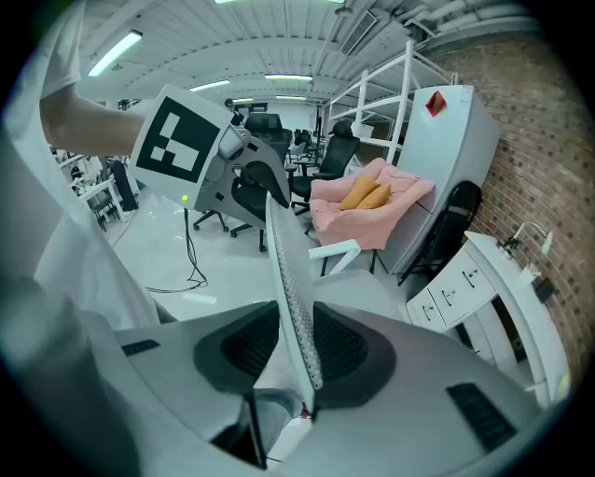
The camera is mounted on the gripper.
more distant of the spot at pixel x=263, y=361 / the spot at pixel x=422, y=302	the spot at pixel x=422, y=302
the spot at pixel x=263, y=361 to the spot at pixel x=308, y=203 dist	176.1 centimeters
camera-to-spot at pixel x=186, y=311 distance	82.1 centimeters
